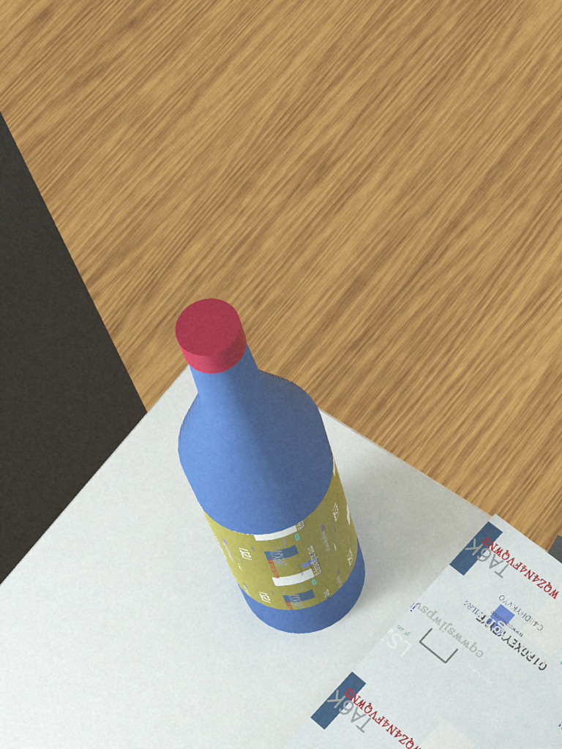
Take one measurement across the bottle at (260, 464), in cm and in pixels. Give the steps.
True size ≈ 7.4 cm
Endpoints: (194, 494), (326, 435)
Apparent size = √((326 − 194)² + (494 − 435)²) = 145 px
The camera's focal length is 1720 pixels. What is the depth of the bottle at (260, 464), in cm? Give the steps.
Distance = focal length × true size / apparent size = 1720 × 7.4 / 145 = 87.8 cm
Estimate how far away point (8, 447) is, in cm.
129.1
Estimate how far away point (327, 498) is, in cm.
90.4
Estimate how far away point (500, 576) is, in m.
1.007
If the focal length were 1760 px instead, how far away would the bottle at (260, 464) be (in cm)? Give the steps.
Distance = focal length × true size / apparent size = 1760 × 7.4 / 145 = 89.8 cm
